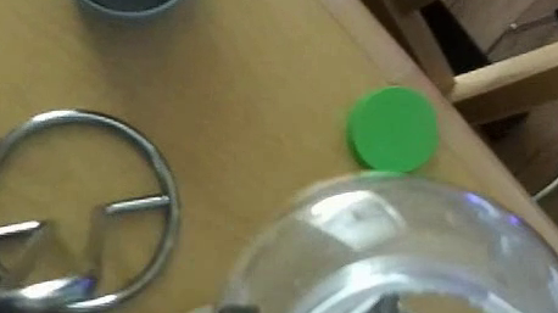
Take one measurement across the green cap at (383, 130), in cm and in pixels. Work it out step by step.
Actual span: about 6.3 cm
Edges: (345, 130), (437, 130)
Span in pixels = 437 - 345 = 92 px
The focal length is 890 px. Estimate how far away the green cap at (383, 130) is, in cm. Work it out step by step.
Distance = focal length * actual span / span in pixels = 890 * 6.3 / 92 = 60.9 cm
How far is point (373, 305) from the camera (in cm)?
17.0
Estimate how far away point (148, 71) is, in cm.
58.7
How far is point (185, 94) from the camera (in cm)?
59.2
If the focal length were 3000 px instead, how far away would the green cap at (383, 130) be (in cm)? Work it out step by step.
Distance = focal length * actual span / span in pixels = 3000 * 6.3 / 92 = 205.4 cm
